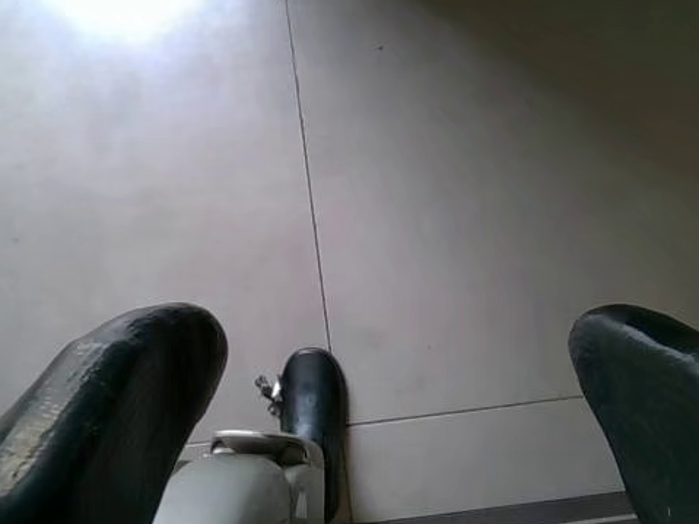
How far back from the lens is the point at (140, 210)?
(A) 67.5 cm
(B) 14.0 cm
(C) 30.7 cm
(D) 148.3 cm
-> A
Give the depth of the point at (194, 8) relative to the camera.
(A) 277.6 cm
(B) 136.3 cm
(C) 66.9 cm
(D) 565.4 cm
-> C
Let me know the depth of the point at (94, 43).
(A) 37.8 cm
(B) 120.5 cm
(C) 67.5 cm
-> C
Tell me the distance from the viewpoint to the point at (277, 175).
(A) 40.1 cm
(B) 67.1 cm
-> B
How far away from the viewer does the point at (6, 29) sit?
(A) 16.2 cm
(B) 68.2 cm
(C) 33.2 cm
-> B
